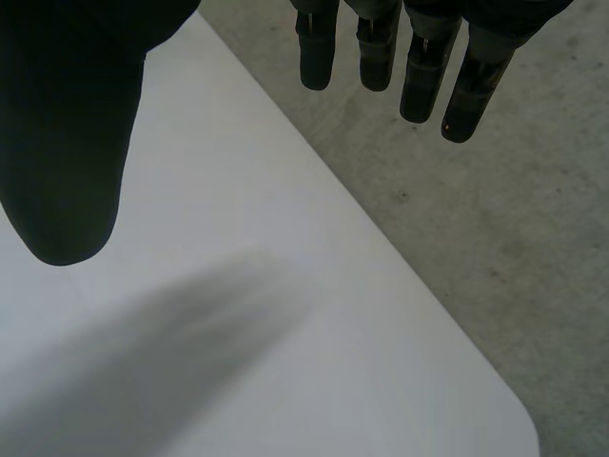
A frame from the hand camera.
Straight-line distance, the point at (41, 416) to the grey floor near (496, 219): 632 mm.
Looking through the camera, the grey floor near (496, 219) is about 616 mm away.
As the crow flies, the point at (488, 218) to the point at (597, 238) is 150 mm.
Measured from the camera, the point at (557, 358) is 608 mm away.
